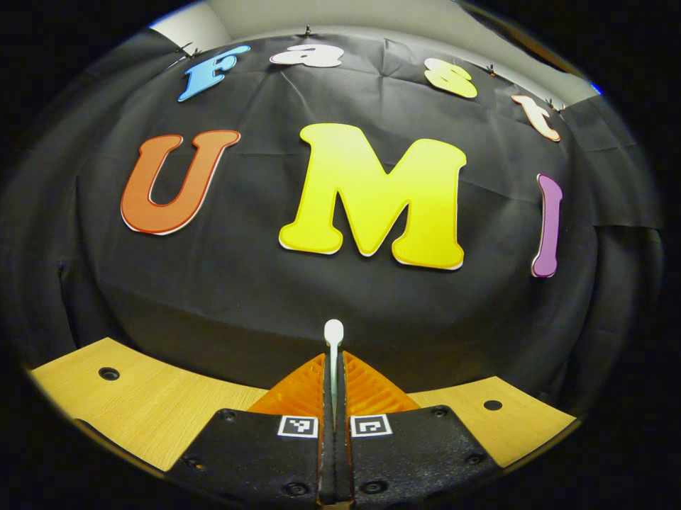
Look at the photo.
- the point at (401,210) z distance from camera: 14.4 in
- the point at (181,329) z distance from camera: 12.2 in
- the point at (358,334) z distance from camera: 13.5 in
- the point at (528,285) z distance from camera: 15.2 in
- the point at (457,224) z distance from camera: 14.7 in
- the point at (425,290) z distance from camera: 14.2 in
